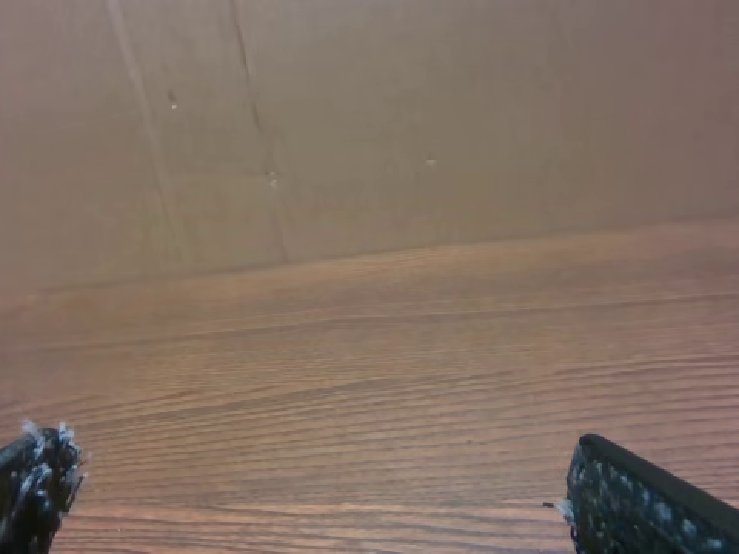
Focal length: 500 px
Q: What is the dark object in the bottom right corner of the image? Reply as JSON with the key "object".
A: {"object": "gripper fingertip"}
Q: what's the real distance the surface at [291, 337] to the brown cardboard wall seen at [333, 125]
A: Roughly 0.254 meters.
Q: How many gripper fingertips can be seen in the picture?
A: Two gripper fingertips can be seen.
Q: From the camera, how far is the brown cardboard wall seen at [333, 125]?
A: Roughly 0.576 meters.
Q: Quick one: depth of the surface at [493, 223]?
A: Roughly 0.614 meters.
Q: At what distance from the camera does the surface at [182, 196] appear?
A: Roughly 0.622 meters.
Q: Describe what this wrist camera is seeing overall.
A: The view shows a brown wood-grain surface with a plain, flat brownish panel behind it, which has a few small marks and streaks. Two dark, worn gripper fingertips reach in from the bottom corners. Nothing is between them.
